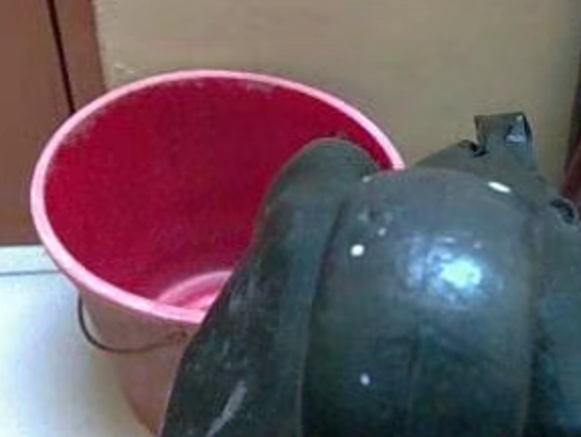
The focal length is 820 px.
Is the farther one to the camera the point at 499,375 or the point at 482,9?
the point at 482,9

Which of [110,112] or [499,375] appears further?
[110,112]

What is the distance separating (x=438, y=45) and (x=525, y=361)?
70.5 cm

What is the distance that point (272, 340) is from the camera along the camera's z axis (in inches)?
2.51

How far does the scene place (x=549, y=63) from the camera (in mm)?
754

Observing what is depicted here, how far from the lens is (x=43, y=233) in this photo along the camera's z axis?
0.635 metres

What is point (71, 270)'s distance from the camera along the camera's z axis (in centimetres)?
61.4

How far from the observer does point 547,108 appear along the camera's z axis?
796mm

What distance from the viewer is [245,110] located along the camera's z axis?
2.462ft

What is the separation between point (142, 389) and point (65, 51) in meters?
0.306

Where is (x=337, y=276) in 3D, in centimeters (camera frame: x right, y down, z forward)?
(0.4, 0.4, 6.2)

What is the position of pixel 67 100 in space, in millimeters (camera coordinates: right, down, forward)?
(-209, -113, 775)

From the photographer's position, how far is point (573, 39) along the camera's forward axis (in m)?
0.731

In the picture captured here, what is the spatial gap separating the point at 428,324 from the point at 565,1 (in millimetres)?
710

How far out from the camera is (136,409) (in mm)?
804

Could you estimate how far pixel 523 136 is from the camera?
96 mm

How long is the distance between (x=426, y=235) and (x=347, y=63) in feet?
2.312

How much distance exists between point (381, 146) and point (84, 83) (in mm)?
286

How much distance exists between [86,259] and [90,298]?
3.22 inches

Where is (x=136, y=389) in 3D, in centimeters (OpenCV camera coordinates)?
(-13.4, 14.8, 74.9)
